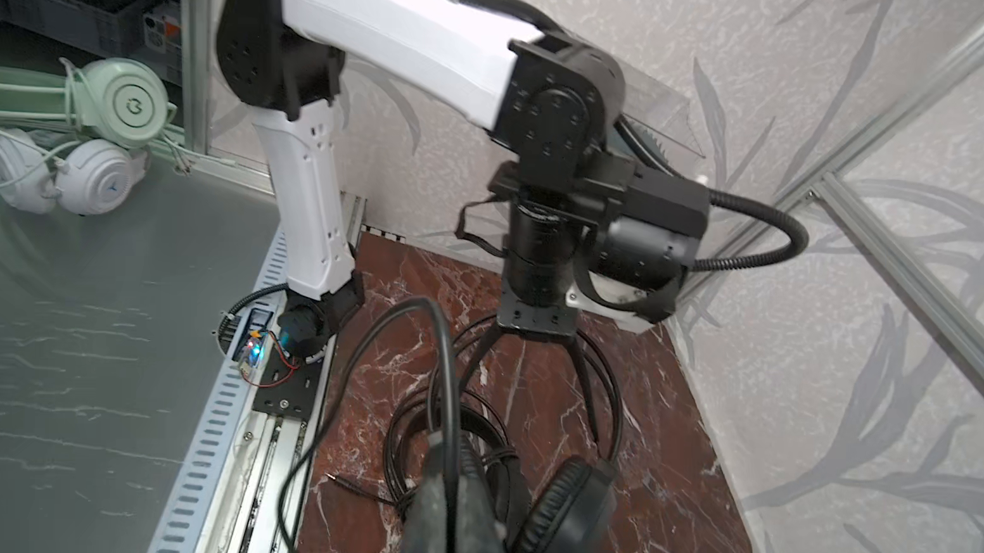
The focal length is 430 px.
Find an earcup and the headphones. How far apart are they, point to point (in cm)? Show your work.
Earcup: pixel (95, 178), depth ≈ 54.2 cm
Headphones: pixel (112, 99), depth ≈ 54.4 cm
Difference across the image ≈ 9.7 cm
Depth difference = 54.4 - 54.2 = 0.2 cm
Total distance = √(difference across the image² + depth difference²) = √(9.7² + 0.2²) = 9.7 cm
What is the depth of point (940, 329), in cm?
56.0
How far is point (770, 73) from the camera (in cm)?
65.9
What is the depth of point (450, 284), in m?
0.787
